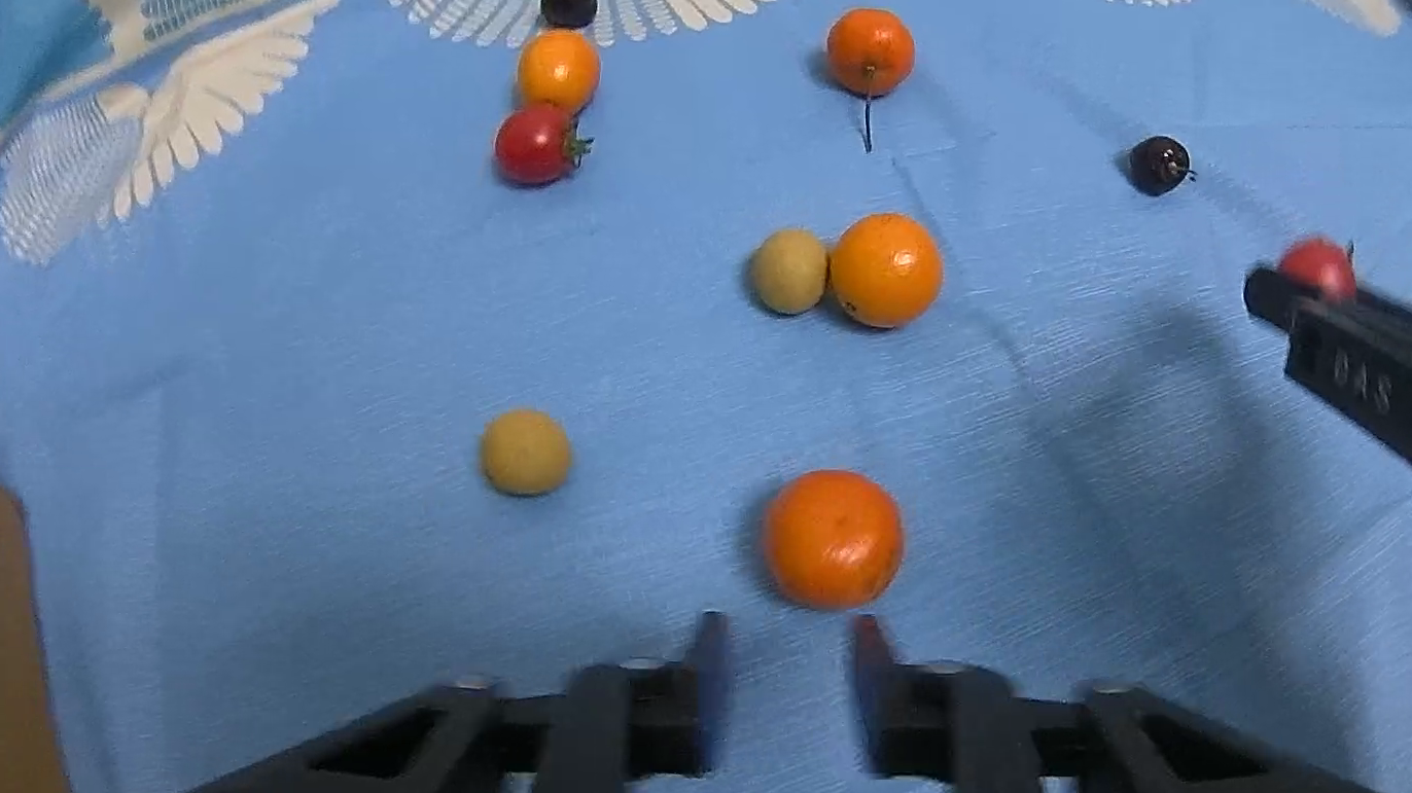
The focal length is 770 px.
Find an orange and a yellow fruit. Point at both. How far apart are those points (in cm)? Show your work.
Orange: pixel (835, 537), depth: about 19.9 cm
Yellow fruit: pixel (526, 453), depth: about 21.0 cm
Gap across the image: about 9.0 cm
Depth gap = 21.0 - 19.9 = 1.1 cm
Total distance = sqrt(gap across the image^2 + depth gap^2) = sqrt(9.0^2 + 1.1^2) = 9.1 cm
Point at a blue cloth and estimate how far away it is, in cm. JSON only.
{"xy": [299, 336], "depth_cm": 23.5}
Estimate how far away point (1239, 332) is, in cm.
26.9
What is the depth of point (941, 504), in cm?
22.9
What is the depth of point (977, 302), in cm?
26.4
